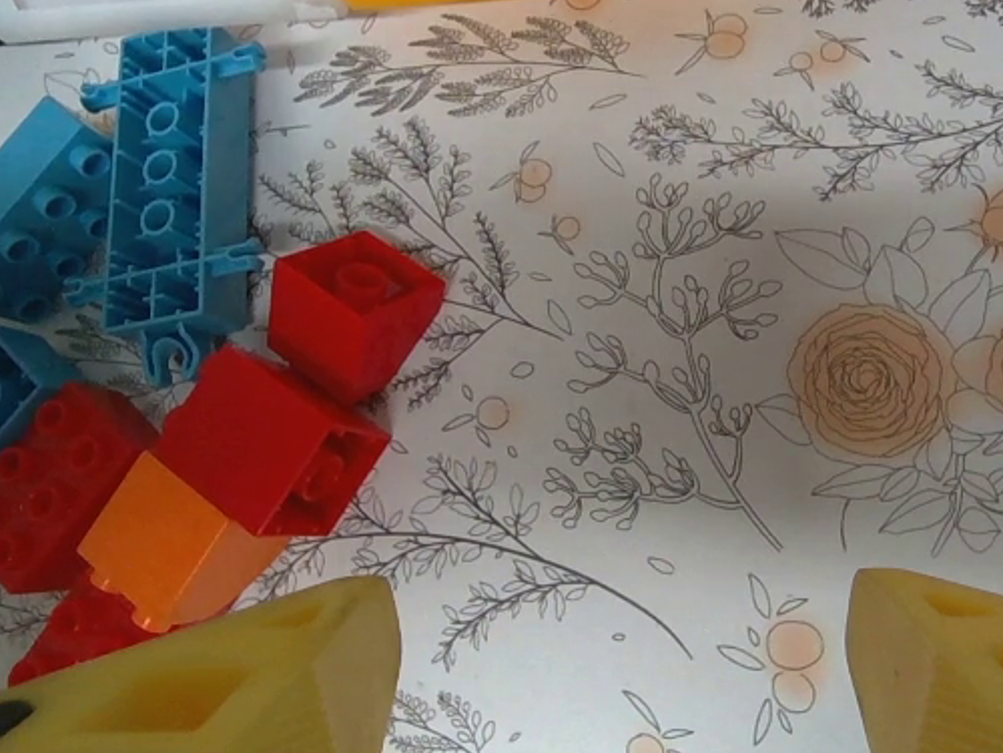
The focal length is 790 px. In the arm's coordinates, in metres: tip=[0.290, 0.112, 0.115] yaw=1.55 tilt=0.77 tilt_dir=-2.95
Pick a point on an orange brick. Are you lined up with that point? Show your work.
Orange brick: pixel (159, 547)
Where the gripper would land, going straight down: (705, 586)
Offset right in the picture ~ -0.125 m
Offset up in the picture ~ 0.010 m
Picture right, in the arm's axes = (cos(yaw), sin(yaw)) = (cos(1.55), sin(1.55)) = (0.021, 1.000)
Picture up, in the arm's axes = (-sin(yaw), cos(yaw)) = (-1.000, 0.021)
Move = offset right * picture right + offset up * picture up = -0.125 * (0.021, 1.000) + 0.010 * (-1.000, 0.021) = (-0.013, -0.125) m
New position = tip + move = (0.290, 0.112) + (-0.013, -0.125) = (0.277, -0.013) m
Length of the move = sqrt((-0.013)**2 + (-0.125)**2) = 0.126 m
Lined up (within 0.02 m)? 0.126 >= 0.02, so no
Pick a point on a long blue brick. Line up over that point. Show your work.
Long blue brick: pixel (181, 260)
Where the gripper would land, going straight down: (705, 586)
Offset right in the picture ~ -0.138 m
Offset up in the picture ~ 0.086 m
Picture right, in the arm's axes = (cos(yaw), sin(yaw)) = (cos(1.55), sin(1.55)) = (0.021, 1.000)
Picture up, in the arm's axes = (-sin(yaw), cos(yaw)) = (-1.000, 0.021)
Move = offset right * picture right + offset up * picture up = -0.138 * (0.021, 1.000) + 0.086 * (-1.000, 0.021) = (-0.089, -0.136) m
New position = tip + move = (0.290, 0.112) + (-0.089, -0.136) = (0.201, -0.024) m
Length of the move = sqrt((-0.089)**2 + (-0.136)**2) = 0.163 m
Lined up already (within 0.02 m)? 0.163 >= 0.02, so no
